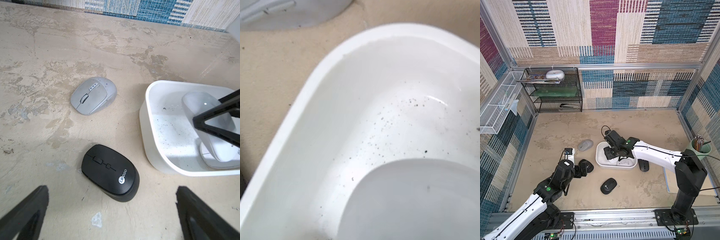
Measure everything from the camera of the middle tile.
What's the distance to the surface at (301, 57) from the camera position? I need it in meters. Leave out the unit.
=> 0.216
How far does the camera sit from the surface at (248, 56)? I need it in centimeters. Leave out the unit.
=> 22.7
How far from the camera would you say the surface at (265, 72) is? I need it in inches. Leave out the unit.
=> 8.7
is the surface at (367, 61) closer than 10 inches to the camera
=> Yes.
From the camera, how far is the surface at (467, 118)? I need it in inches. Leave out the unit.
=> 6.9
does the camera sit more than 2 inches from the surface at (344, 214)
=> Yes.
